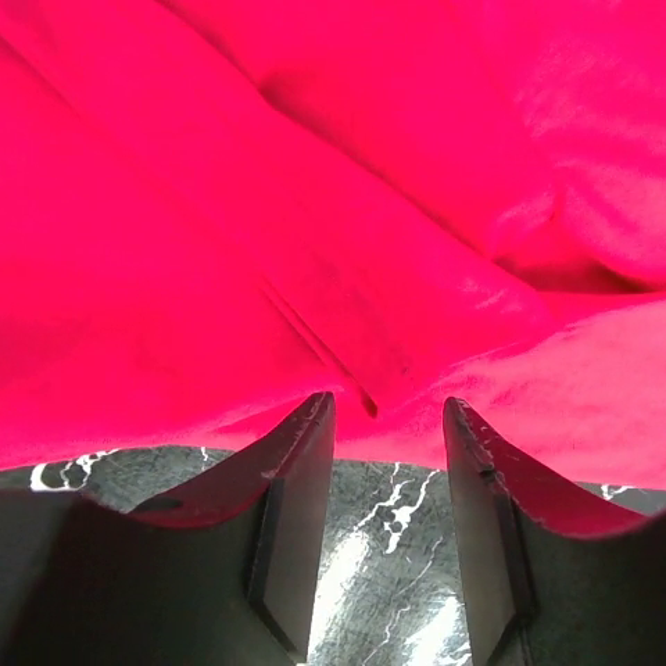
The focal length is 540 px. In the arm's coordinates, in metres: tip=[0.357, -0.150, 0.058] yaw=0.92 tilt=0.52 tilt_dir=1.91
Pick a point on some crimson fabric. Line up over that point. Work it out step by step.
Crimson fabric: pixel (550, 214)
Where the gripper would land: (379, 391)
Offset right in the image ≈ 0.066 m
Offset up in the image ≈ 0.042 m
Image right, in the arm's axes = (cos(yaw), sin(yaw)) = (cos(0.92), sin(0.92)) = (0.606, 0.796)
Image up, in the arm's axes = (-sin(yaw), cos(yaw)) = (-0.796, 0.606)
Move = offset right × image right + offset up × image up = 0.066 × (0.606, 0.796) + 0.042 × (-0.796, 0.606) = (0.007, 0.078) m
Target = tip + move = (0.357, -0.150) + (0.007, 0.078) = (0.364, -0.072) m
Distance to move = √(0.007² + 0.078²) = 0.078 m
Lined up before the move (within 0.02 m)? 0.078 ≥ 0.02, so no
